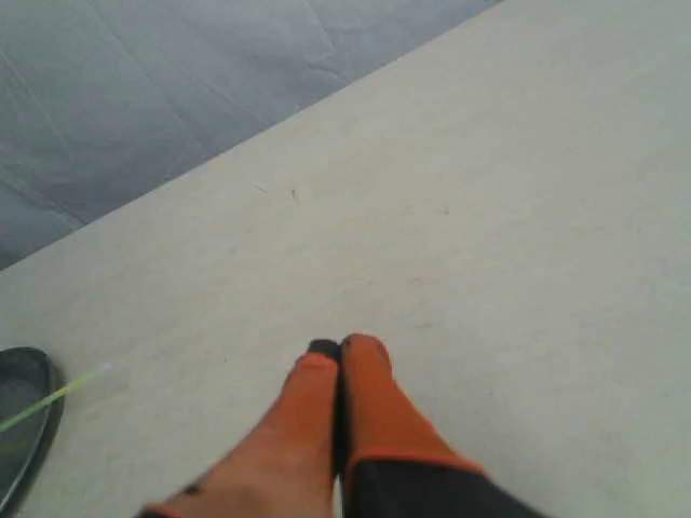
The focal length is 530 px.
Estimate depth: the spot at pixel [334, 410]. Use millimetres. Answer: 88 mm
Is the spot at pixel [22, 125] at less than 2000 mm from the camera? Answer yes or no. Answer: yes
What's the depth of the spot at pixel [475, 408] in this frame (millimetres)? Answer: 273 mm
Check which of the spot at pixel [484, 318] and the spot at pixel [34, 103] is farther from the camera. Answer: the spot at pixel [34, 103]
How far is the spot at pixel [22, 125] to the spot at pixel [373, 291] (millimetres)? Answer: 636 mm
How far is it from the spot at pixel [334, 410] over to the spot at pixel [192, 22] (millimetres)? Answer: 696 mm
What's the depth of the spot at pixel [373, 291] in this frame (millimetres)? Answer: 367 mm
